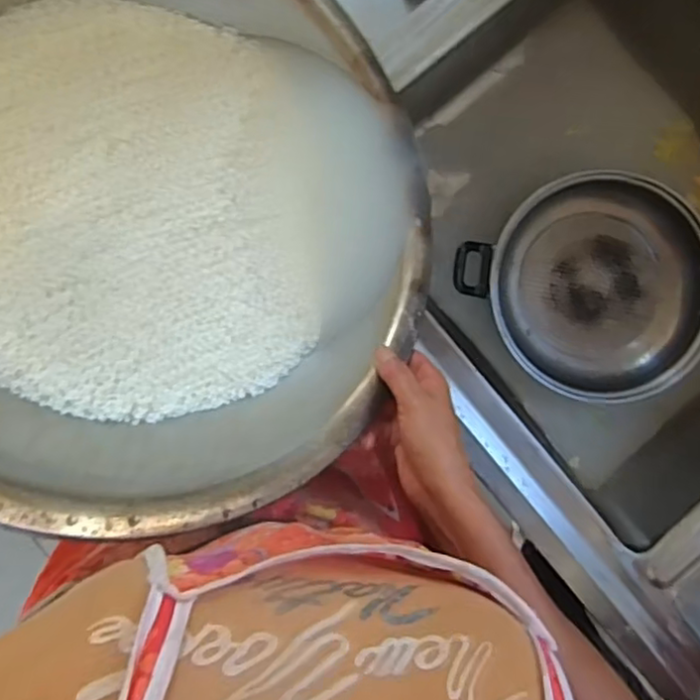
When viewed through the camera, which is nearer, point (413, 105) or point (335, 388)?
point (335, 388)

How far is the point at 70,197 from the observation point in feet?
1.558

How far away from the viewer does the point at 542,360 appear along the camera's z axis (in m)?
0.773

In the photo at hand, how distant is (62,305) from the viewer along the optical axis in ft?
1.571

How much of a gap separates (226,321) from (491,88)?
45.6cm

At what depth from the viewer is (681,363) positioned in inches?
27.19

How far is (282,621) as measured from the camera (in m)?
0.284

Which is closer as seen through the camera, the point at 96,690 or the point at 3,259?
the point at 96,690

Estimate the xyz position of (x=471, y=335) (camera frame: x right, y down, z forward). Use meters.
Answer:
(0.154, -0.021, 0.778)

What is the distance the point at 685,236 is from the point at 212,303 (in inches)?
21.52

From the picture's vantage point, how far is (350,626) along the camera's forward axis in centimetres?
28.6

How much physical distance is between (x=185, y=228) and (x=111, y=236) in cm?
5.3

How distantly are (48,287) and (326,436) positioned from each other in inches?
8.67

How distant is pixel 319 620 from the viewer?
0.288m

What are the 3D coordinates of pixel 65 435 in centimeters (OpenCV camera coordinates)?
(-19.0, 5.4, 48.2)

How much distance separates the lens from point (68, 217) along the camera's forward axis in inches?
18.74

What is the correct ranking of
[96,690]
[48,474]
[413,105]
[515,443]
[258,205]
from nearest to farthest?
[96,690]
[48,474]
[258,205]
[515,443]
[413,105]

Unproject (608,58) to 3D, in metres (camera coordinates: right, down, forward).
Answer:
(0.308, -0.347, 0.685)

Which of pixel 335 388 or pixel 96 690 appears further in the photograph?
pixel 335 388

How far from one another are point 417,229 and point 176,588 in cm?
34.1

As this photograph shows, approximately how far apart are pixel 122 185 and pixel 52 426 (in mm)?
176

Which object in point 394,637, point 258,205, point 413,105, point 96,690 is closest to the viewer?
point 96,690

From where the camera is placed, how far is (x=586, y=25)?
68.4cm
